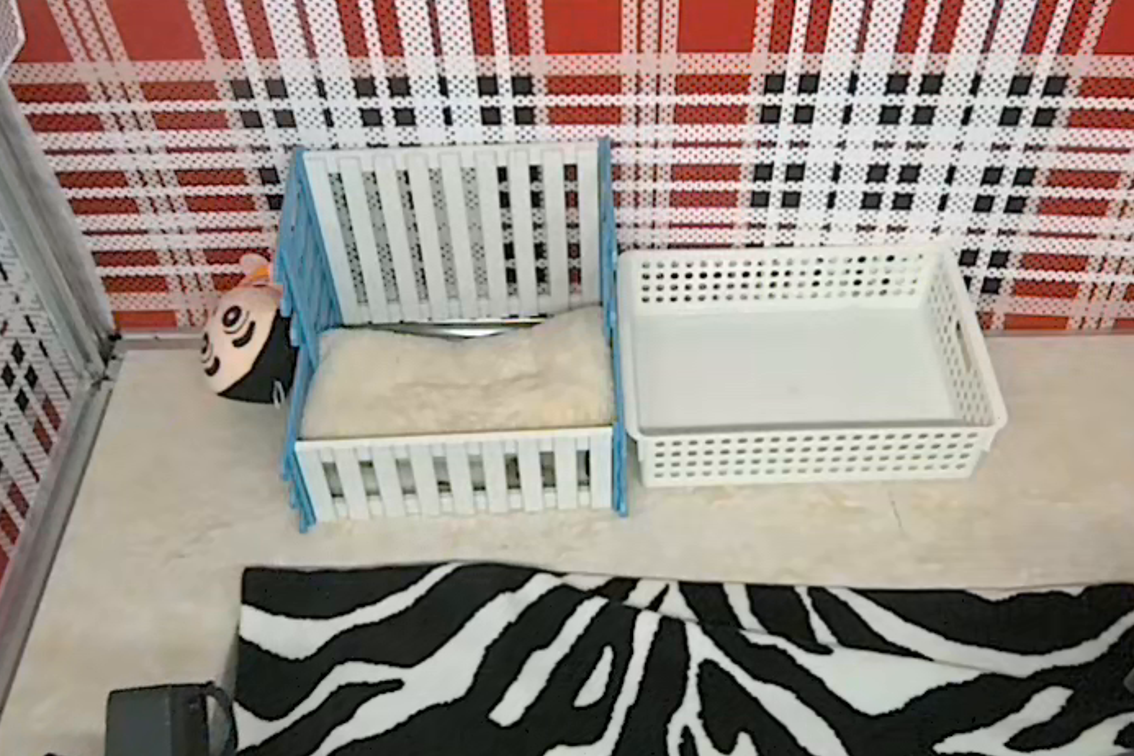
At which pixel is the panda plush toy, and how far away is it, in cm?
(246, 347), 111.5 cm
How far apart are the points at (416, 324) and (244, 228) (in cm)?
20.0
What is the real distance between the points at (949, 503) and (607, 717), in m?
0.386
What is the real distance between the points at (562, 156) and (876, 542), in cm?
45.9
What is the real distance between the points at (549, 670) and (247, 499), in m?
0.350
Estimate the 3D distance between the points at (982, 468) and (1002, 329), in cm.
24.2
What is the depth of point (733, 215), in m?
1.193
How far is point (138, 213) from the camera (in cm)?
118.4
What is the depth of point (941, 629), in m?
1.007
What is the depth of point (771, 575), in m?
1.060
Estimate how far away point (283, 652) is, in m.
0.991
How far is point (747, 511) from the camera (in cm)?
109.8
